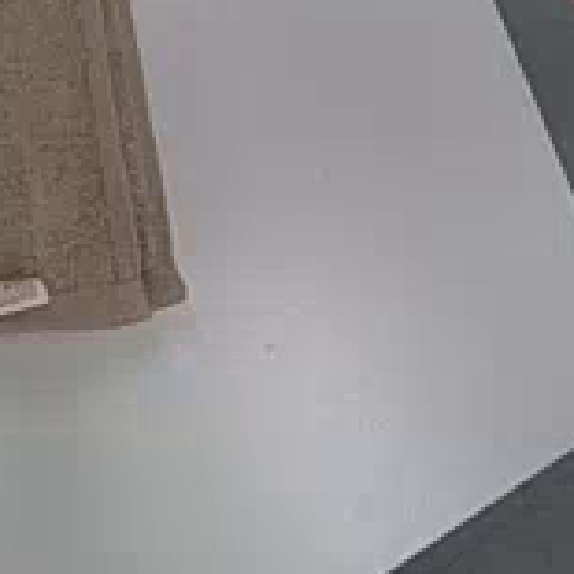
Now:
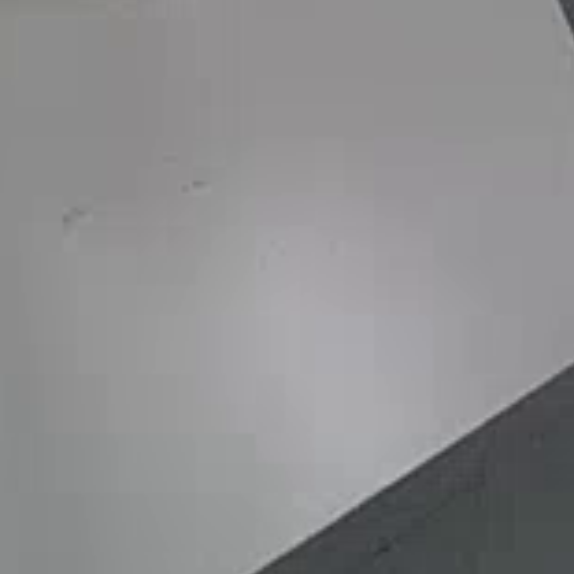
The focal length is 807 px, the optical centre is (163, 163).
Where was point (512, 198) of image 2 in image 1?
[473, 298]
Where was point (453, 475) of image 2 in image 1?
[443, 541]
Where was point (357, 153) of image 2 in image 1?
[309, 255]
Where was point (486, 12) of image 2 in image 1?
[452, 105]
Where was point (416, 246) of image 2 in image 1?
[368, 351]
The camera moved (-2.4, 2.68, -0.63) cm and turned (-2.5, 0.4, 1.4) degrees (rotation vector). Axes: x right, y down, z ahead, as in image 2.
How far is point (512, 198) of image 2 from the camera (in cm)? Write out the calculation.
Same point in image 1: (473, 298)
Lens distortion: small
With the camera's turn undone = (473, 298) rotated by (2.5, -0.4, -1.4) degrees = (467, 254)
Disparity in y = 254 - 198 = 56 px
Pixels from centre = 254 - 163 = 91 px
Depth = (focal length * move down - pixels from centre * move ahead) / disparity = (807 * 2.68 - 91 * (-0.63)) / 56 = (2162.76 - (-57.33)) / 56 = 2220.09 / 56 = 39.6 cm
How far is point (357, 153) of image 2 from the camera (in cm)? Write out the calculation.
Same point in image 1: (309, 255)
Lens distortion: small
With the camera's turn undone = (309, 255) rotated by (2.5, -0.4, -1.4) degrees = (304, 216)
Disparity in y = 216 - 153 = 63 px
Pixels from centre = 216 - 163 = 53 px
Depth = (focal length * move down - pixels from centre * move ahead) / disparity = (807 * 2.68 - 53 * (-0.63)) / 63 = (2162.76 - (-33.39)) / 63 = 2196.15 / 63 = 34.9 cm
